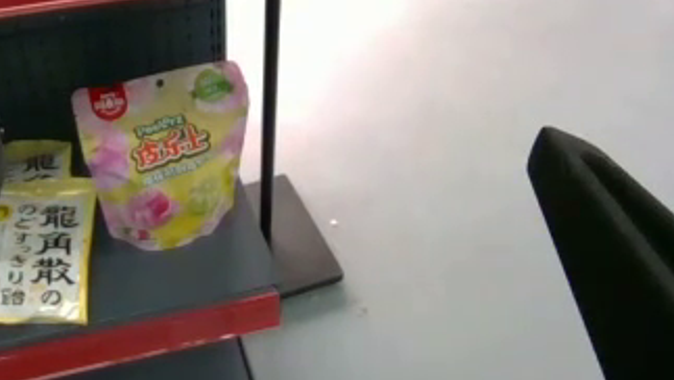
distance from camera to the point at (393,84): 2.02 metres
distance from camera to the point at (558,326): 1.51 metres
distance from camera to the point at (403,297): 1.50 metres
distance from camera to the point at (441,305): 1.49 metres
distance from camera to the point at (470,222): 1.68 metres
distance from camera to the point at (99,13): 0.79 metres
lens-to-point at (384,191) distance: 1.71 metres
